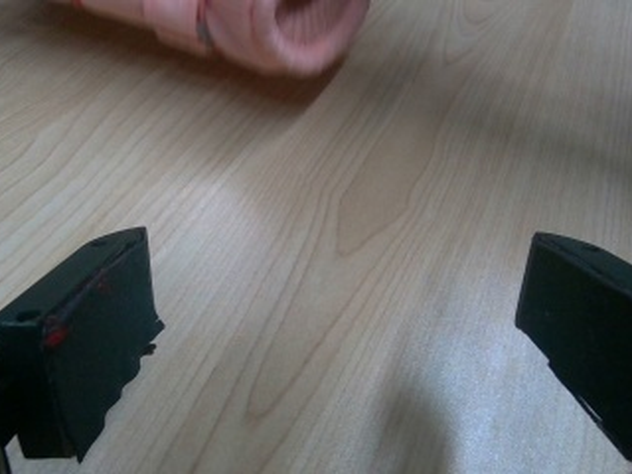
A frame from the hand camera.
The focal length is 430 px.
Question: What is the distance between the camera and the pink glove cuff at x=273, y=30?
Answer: The estimated depth of the pink glove cuff at x=273, y=30 from the camera is 16.1 centimeters.

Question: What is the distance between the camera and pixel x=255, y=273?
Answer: The estimated depth of pixel x=255, y=273 from the camera is 13.8 centimeters.

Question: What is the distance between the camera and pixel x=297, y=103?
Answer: The estimated depth of pixel x=297, y=103 from the camera is 19.0 centimeters.

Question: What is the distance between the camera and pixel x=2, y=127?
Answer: The estimated depth of pixel x=2, y=127 from the camera is 16.8 centimeters.

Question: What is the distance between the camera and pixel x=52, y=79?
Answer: The estimated depth of pixel x=52, y=79 from the camera is 18.7 centimeters.

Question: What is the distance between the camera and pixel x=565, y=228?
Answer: The estimated depth of pixel x=565, y=228 from the camera is 16.0 centimeters.

